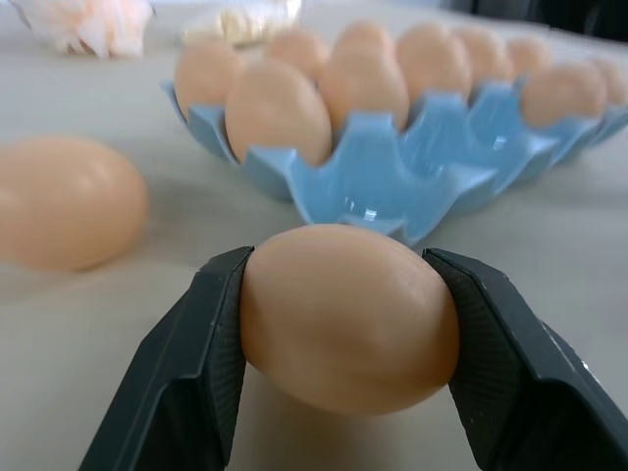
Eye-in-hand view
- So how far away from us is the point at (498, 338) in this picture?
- Estimated at 64 millimetres.
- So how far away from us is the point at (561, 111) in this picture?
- Estimated at 183 millimetres.
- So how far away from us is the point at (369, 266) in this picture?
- Estimated at 79 millimetres.
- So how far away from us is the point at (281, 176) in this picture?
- Estimated at 128 millimetres.
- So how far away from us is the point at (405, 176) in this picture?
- Estimated at 145 millimetres.
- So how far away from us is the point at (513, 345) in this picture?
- Estimated at 61 millimetres.
